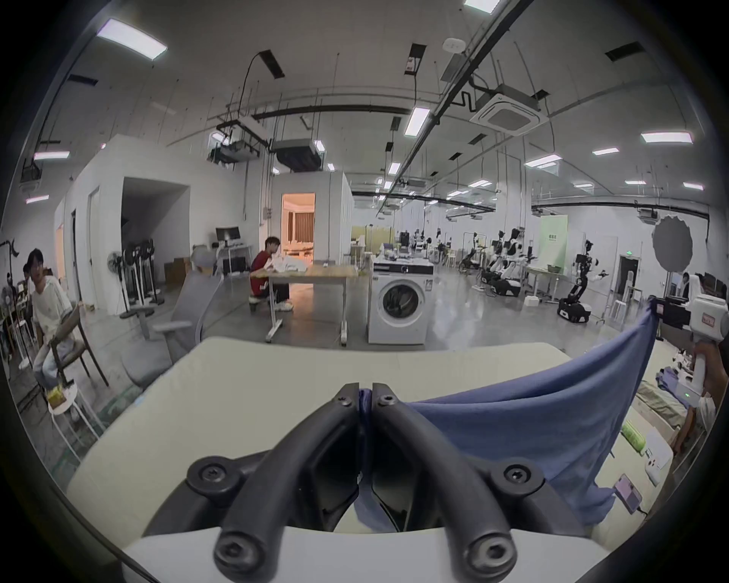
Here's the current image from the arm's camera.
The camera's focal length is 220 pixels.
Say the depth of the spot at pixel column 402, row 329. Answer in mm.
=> 2112 mm.
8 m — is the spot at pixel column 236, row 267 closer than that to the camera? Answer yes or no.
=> Yes.
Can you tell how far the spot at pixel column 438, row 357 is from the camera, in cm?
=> 93.4 cm.
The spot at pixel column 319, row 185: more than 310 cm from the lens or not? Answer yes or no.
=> Yes.
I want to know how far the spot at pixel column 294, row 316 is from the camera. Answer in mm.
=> 2785 mm.
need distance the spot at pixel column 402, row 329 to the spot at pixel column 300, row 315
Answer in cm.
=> 146.3 cm.
